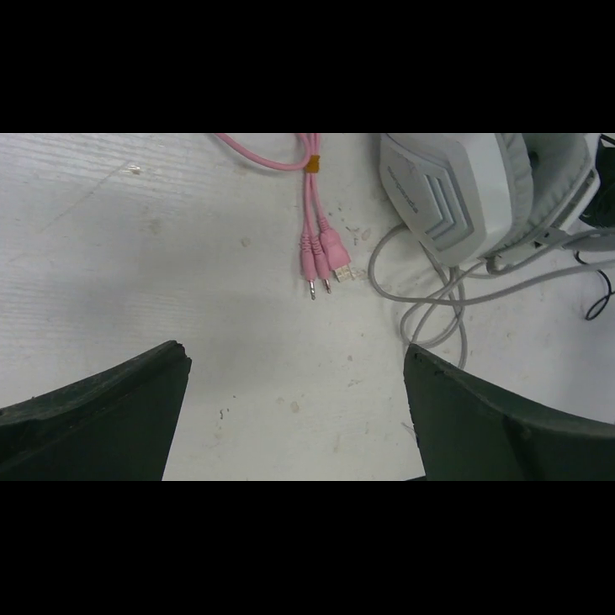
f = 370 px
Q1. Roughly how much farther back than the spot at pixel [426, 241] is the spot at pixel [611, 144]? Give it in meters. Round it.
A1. 0.08 m

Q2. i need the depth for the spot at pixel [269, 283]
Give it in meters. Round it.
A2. 0.26 m

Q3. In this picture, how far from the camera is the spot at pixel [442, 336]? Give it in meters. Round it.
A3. 0.37 m

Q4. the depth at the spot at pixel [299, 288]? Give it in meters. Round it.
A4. 0.28 m

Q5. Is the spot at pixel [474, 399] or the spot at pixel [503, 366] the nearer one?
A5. the spot at pixel [474, 399]

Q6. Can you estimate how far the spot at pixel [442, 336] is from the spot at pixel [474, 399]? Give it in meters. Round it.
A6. 0.30 m

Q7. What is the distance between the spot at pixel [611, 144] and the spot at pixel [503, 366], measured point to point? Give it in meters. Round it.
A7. 0.25 m

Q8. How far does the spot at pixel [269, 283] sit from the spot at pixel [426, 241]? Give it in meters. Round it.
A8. 0.12 m

